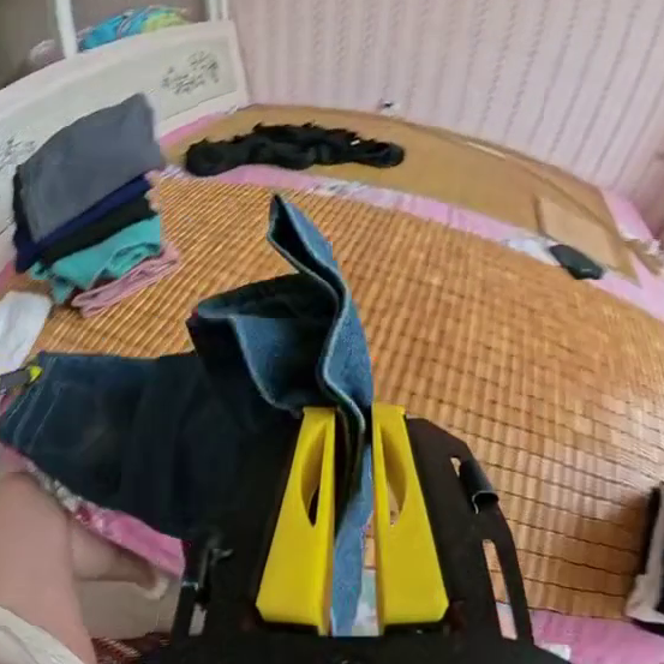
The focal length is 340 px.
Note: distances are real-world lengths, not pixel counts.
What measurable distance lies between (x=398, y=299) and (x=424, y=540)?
607mm

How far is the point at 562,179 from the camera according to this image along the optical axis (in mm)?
1226

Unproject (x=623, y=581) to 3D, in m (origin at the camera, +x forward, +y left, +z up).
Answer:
(0.292, -0.455, -0.354)

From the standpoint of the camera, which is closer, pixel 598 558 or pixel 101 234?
pixel 598 558

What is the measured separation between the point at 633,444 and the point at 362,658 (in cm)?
70.8

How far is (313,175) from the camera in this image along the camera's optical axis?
3.281 ft

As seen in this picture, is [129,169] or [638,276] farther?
[638,276]

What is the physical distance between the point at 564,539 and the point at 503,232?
77.0 centimetres

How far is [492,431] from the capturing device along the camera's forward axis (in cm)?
46.8

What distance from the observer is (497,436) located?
0.46 m

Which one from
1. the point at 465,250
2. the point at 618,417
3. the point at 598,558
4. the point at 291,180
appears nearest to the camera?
the point at 598,558

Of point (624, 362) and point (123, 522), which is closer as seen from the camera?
point (123, 522)

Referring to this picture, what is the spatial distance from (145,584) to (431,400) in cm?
87.4

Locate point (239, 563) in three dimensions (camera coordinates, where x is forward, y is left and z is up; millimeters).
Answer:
(58, 21, -48)

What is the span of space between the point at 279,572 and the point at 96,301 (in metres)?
0.74

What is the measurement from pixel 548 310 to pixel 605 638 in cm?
64.2

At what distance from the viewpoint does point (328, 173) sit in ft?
3.33

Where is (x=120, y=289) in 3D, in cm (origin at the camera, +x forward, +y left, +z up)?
(64.0, 44.1, 10.6)

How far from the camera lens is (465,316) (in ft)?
2.06

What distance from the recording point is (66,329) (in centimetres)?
59.8

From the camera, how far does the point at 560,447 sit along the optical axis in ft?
1.47

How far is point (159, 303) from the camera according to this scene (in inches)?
25.07

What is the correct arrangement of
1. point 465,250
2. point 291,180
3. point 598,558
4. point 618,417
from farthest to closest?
point 291,180, point 465,250, point 618,417, point 598,558
